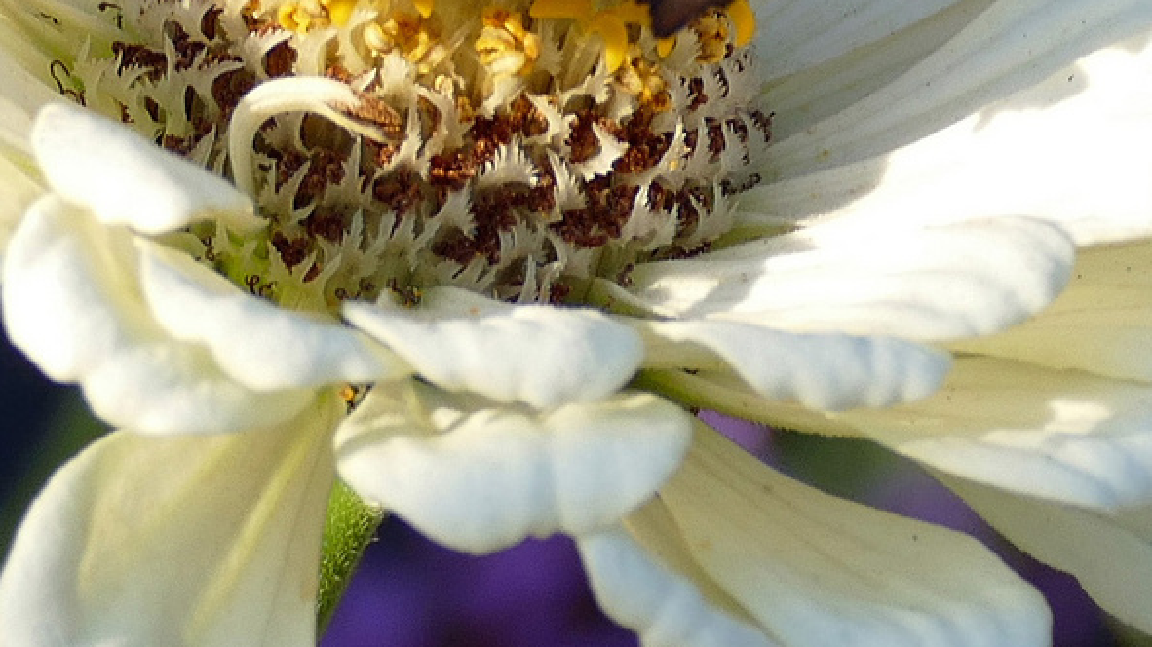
d(the flower center at (439, 119), the spot at (349, 127)): 7 mm
d(the spot at (420, 34), the spot at (375, 80)): 3 mm
lens-to-flower center distance: 180 mm
the spot at (375, 80) vs the spot at (597, 443) depth delta: 32 mm
sensor-to-spot at (420, 34) distance: 182 mm
the spot at (349, 127) distance from lens: 174 mm
